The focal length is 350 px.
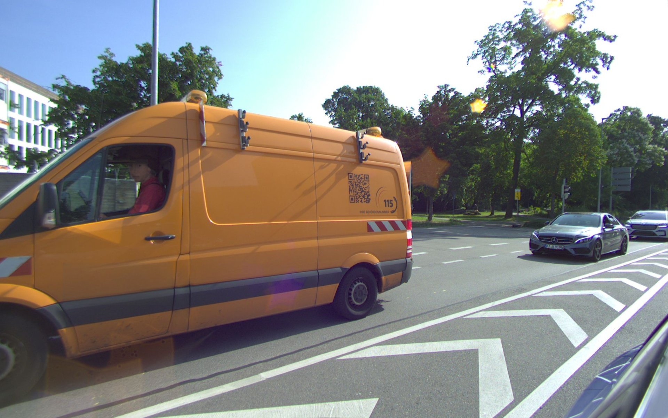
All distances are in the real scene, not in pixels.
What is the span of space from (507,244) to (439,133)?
53.4 feet

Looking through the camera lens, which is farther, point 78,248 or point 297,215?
point 297,215

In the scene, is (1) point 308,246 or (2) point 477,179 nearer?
(1) point 308,246

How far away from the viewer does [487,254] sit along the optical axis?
11.0 m

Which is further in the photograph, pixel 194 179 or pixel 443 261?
pixel 443 261

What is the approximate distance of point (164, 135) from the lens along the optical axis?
3355 mm

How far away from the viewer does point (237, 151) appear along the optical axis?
12.5ft

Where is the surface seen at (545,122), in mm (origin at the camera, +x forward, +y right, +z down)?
(27761, 17382, -6404)

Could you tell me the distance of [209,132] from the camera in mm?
3641

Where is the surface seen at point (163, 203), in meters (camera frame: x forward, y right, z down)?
(3.44, -1.66, -0.01)

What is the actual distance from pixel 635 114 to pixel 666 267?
119ft

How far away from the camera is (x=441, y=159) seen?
2869 centimetres

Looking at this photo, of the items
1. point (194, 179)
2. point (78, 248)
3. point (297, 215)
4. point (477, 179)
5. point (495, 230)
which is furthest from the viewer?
point (477, 179)

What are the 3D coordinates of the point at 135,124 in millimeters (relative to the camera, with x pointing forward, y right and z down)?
(3259, -1830, -735)

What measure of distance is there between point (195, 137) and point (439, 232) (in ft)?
62.2

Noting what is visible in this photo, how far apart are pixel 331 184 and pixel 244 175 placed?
119 cm

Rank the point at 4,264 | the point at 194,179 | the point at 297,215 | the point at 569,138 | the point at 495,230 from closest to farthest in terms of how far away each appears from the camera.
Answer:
the point at 4,264, the point at 194,179, the point at 297,215, the point at 495,230, the point at 569,138

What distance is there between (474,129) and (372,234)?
27.9 meters

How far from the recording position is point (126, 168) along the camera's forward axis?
3.14 m

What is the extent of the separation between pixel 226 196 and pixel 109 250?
1.15 m

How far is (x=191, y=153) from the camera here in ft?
11.4

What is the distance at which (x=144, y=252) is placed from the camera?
3.13 meters

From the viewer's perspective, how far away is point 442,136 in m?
28.2
